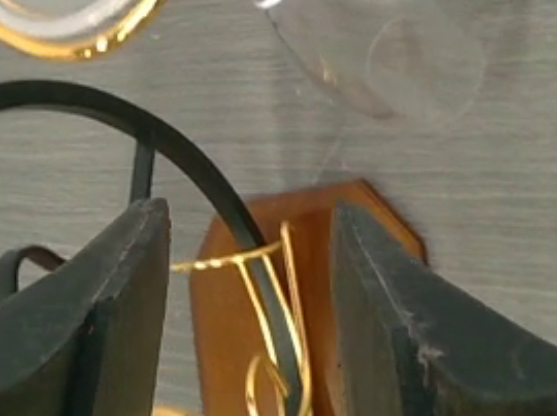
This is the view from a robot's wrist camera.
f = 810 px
pixel (x=522, y=186) range from camera - 15 inches
straight-line distance pixel (x=421, y=336) to pixel (x=522, y=186) - 12 inches
pixel (x=139, y=332) depth value - 4 inches
depth excess of pixel (x=244, y=231) over pixel (x=489, y=371) - 13 inches
proximity winner pixel (x=359, y=334) vs pixel (x=273, y=3) - pixel (x=359, y=334)
pixel (x=421, y=336) camera distance - 3 inches
